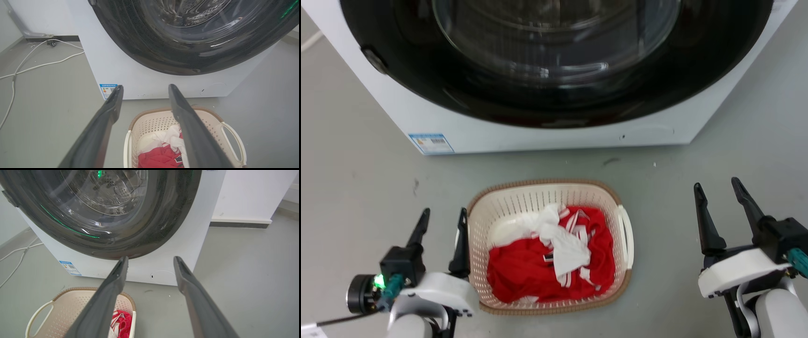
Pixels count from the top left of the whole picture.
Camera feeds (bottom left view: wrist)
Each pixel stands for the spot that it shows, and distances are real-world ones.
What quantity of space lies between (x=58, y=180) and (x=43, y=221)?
136mm

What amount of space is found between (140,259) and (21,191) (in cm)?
41.2

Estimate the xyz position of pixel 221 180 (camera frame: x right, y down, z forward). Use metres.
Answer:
(0.155, -0.153, 0.237)

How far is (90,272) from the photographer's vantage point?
0.604 metres

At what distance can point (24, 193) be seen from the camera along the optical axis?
308mm

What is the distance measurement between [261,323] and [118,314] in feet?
1.870

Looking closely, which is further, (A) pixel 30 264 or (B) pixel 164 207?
(A) pixel 30 264

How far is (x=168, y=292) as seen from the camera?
0.564m

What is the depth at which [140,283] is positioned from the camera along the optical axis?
61.4 centimetres

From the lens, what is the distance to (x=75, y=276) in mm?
674

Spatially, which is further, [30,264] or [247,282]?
[30,264]

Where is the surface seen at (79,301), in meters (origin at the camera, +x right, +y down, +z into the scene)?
(-0.284, 0.203, 0.471)

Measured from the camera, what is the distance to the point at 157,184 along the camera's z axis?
244 millimetres

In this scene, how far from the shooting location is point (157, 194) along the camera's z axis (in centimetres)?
25.9

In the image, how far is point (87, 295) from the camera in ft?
1.519

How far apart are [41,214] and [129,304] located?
41.3 centimetres

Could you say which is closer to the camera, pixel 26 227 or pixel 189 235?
pixel 189 235
